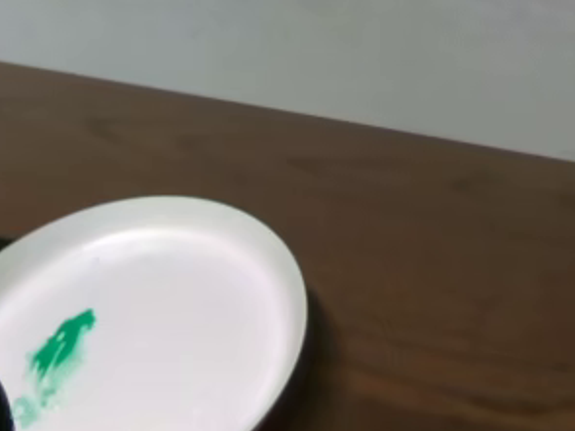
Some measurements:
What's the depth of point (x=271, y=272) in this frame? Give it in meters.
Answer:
0.310 meters
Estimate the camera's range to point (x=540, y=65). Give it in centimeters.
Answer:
52.8 centimeters
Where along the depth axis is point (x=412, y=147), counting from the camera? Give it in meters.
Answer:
0.555 meters
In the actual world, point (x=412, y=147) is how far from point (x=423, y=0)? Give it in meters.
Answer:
0.125 meters
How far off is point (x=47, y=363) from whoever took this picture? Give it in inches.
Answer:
11.8 inches
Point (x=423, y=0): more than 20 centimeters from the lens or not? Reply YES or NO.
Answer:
YES
